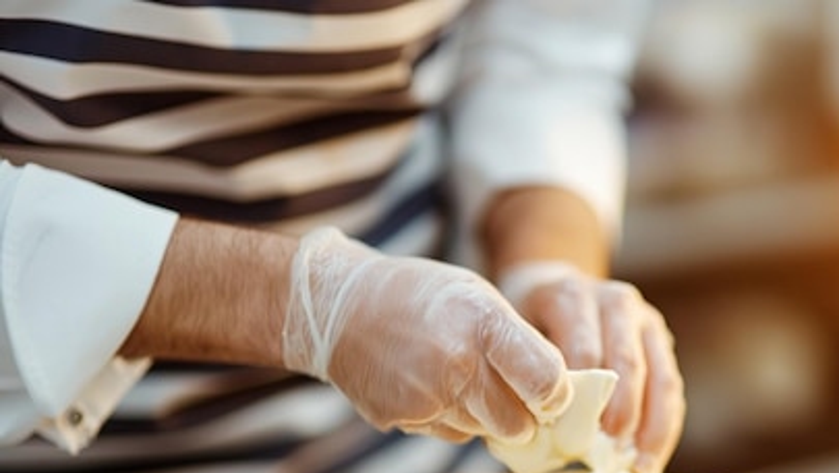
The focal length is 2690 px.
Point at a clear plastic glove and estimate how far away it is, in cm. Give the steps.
Location: (417, 343)
Edge pixels: (293, 285), (562, 409)
Span in the image = √((562 - 293)² + (409 - 285)²) = 296 px
Real span ≈ 11.0 cm
Distance from the camera = focal length × real span / span in the image = 2690 × 11.0 / 296 = 100.0 cm
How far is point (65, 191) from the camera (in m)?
1.01
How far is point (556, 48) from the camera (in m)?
1.36
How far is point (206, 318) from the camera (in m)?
1.03
